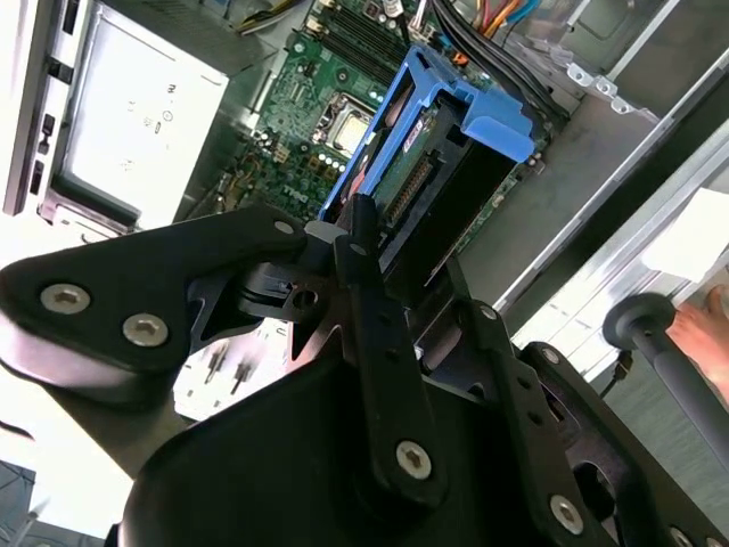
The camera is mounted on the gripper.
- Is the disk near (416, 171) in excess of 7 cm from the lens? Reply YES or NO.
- YES.
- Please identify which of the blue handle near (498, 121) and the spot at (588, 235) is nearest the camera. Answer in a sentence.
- In this photo, of the blue handle near (498, 121) and the spot at (588, 235), the one closer to the camera is the blue handle near (498, 121).
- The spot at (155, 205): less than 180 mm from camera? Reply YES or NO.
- NO.
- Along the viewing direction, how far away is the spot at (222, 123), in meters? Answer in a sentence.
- The camera sees the spot at (222, 123) at a depth of 0.315 m.
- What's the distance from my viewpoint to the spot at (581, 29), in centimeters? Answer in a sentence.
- The range from the camera to the spot at (581, 29) is 38.2 cm.
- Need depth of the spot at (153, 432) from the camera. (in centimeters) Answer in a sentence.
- The distance between the lens and the spot at (153, 432) is 6.6 cm.
